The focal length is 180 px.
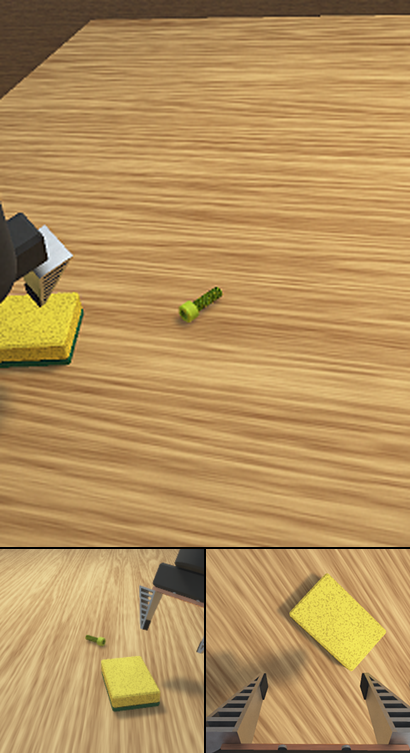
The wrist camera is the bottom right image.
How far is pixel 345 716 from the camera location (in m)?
0.235

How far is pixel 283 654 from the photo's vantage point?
0.217 m

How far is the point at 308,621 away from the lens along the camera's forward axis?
0.628 ft

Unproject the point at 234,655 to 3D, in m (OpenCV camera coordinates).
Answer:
(-0.088, 0.005, 0.211)

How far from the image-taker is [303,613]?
190 millimetres

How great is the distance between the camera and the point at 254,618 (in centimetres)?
20.8

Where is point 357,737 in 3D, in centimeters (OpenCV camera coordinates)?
(6.5, 11.2, 24.0)

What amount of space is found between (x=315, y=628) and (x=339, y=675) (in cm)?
7.3

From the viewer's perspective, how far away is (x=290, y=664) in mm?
220

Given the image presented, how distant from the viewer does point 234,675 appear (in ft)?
0.702

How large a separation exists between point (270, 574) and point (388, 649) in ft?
0.582

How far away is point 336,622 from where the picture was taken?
0.195m

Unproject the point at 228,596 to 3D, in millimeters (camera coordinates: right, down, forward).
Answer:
(-93, -64, 202)

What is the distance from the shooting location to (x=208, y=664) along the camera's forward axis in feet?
0.686
